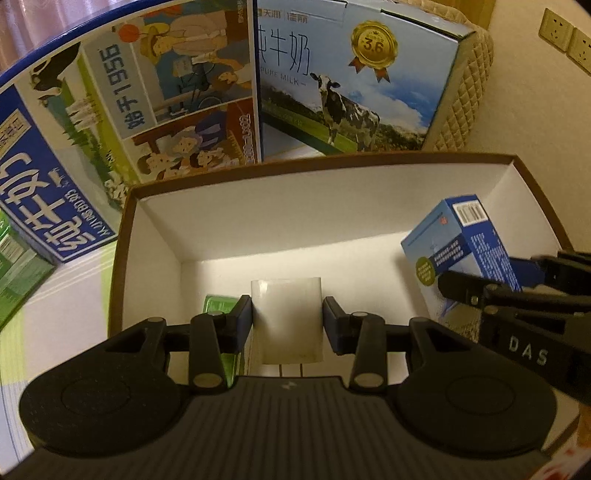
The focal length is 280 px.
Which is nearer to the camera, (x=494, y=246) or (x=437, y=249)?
(x=494, y=246)

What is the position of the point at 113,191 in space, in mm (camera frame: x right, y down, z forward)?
(-168, -42, 224)

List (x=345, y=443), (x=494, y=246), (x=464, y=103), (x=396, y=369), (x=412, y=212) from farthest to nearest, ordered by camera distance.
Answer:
1. (x=464, y=103)
2. (x=412, y=212)
3. (x=396, y=369)
4. (x=494, y=246)
5. (x=345, y=443)

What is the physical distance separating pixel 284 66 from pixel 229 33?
136 mm

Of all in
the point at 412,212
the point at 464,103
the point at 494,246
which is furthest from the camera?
the point at 464,103

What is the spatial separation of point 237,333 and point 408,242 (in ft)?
0.494

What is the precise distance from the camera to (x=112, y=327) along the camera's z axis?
11.9 cm

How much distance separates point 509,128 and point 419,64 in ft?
2.021

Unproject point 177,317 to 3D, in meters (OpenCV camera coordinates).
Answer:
(-0.096, 0.071, 0.217)

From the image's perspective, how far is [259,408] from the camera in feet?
0.169

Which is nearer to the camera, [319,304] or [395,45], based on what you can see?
[319,304]

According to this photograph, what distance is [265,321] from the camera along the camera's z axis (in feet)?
0.456

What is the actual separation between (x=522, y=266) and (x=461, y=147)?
0.631 meters

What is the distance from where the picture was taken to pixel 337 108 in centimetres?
27.8

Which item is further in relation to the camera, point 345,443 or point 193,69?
point 193,69

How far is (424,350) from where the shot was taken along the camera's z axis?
0.070 m

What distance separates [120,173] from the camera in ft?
0.701

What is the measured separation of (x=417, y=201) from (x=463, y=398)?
0.215 meters

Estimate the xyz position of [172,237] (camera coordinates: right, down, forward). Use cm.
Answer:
(-9.8, 0.2, 21.9)

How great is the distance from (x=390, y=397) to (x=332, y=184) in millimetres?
162

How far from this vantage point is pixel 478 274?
5.28 inches

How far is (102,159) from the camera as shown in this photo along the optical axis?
19.1 centimetres

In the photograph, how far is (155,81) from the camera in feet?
0.540
